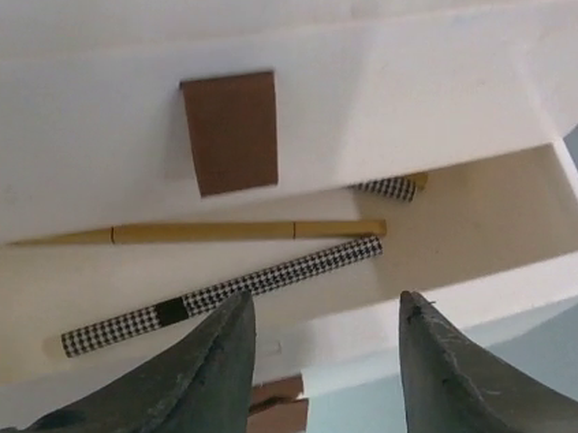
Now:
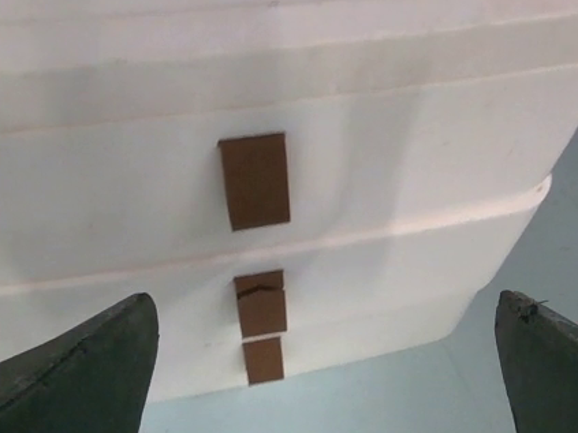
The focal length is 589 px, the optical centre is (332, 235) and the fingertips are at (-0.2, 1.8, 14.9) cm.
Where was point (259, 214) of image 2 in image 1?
[236, 176]
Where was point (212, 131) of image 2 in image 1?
[171, 69]
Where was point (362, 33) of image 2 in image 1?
out of view
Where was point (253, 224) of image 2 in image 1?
[229, 188]
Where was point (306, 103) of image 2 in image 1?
[306, 30]
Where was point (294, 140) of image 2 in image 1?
[286, 81]
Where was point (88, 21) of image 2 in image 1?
out of view
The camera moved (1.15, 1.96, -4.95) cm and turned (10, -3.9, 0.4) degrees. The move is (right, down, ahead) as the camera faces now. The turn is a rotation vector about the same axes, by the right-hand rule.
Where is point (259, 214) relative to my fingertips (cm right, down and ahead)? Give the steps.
In image 1: (236, 176)
Lens distortion: small
With the camera's turn undone = (236, 176) rotated by (-10, 3.9, -0.4) degrees = (277, 280)
Disparity in y = 280 - 214 = 66 px
Pixels from centre = 280 - 235 = 45 px
Depth = (focal length * move down - pixels from centre * move ahead) / disparity = (589 * 1.96 - 45 * (-4.95)) / 66 = (1154.44 - (-222.75)) / 66 = 1377.19 / 66 = 20.9 cm
Right of the camera = (x - centre x) * depth / focal length = (259 - 332) * 20.9 / 589 = -2.6 cm
Down from the camera = (y - centre y) * depth / focal length = (214 - 235) * 20.9 / 589 = -0.7 cm
Offset = (right, down, depth) - fingertips = (-2.6, -0.7, 20.9) - (-0.2, 1.8, 14.9) = (-2.4, -2.5, 6.0) cm
Between the fingers? no
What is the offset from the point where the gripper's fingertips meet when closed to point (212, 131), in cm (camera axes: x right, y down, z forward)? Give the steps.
In image 1: (171, 69)
Lens distortion: small
With the camera's turn undone = (171, 69) rotated by (-10, 3.9, -0.4) degrees = (217, 178)
Disparity in y = 178 - 131 = 47 px
Pixels from centre = 178 - 235 = -57 px
Depth = (focal length * move down - pixels from centre * move ahead) / disparity = (589 * 1.96 - (-57) * (-4.95)) / 47 = (1154.44 - 282.15) / 47 = 872.29 / 47 = 18.6 cm
Right of the camera = (x - centre x) * depth / focal length = (212 - 332) * 18.6 / 589 = -3.8 cm
Down from the camera = (y - centre y) * depth / focal length = (131 - 235) * 18.6 / 589 = -3.3 cm
Offset = (right, down, depth) - fingertips = (-3.8, -3.3, 18.6) - (-0.2, 1.8, 14.9) = (-3.6, -5.1, 3.7) cm
Between the fingers? no
